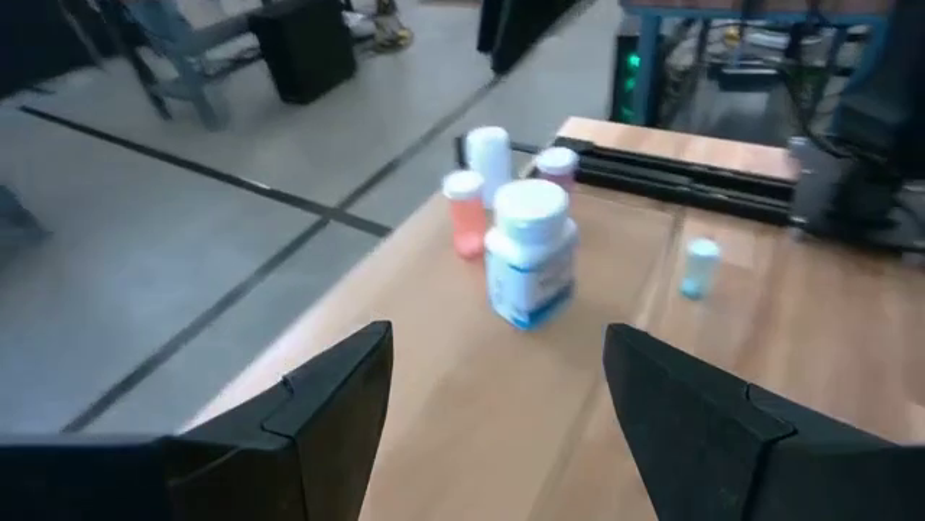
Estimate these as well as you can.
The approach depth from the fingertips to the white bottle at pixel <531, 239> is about 0.146 m.
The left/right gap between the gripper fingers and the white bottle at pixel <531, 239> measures 0.025 m to the right.
